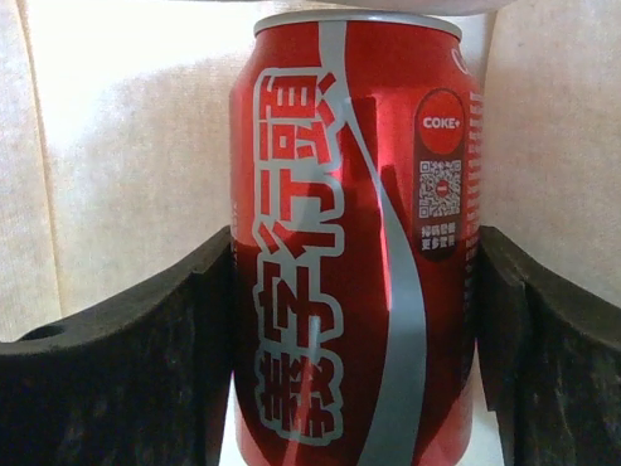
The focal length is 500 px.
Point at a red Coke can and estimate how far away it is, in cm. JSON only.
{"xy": [350, 248], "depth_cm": 10.2}
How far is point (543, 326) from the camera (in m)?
0.082
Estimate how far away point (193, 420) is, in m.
0.095
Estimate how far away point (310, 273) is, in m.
0.103
